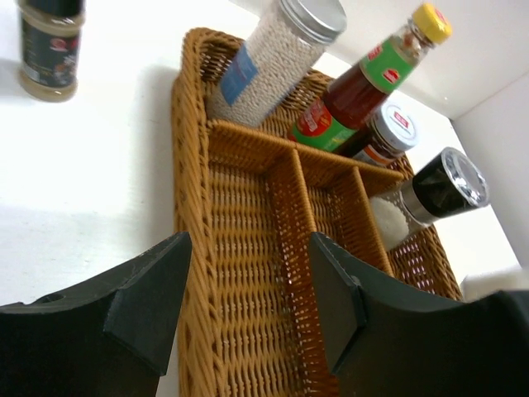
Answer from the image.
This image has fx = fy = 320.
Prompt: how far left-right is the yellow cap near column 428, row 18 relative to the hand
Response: 133 mm to the right

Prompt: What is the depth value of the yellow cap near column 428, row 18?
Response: 241 mm

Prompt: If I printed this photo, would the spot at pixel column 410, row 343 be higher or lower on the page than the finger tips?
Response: lower

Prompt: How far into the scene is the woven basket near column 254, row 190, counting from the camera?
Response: 325 mm

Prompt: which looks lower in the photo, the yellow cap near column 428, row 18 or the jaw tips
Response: the jaw tips

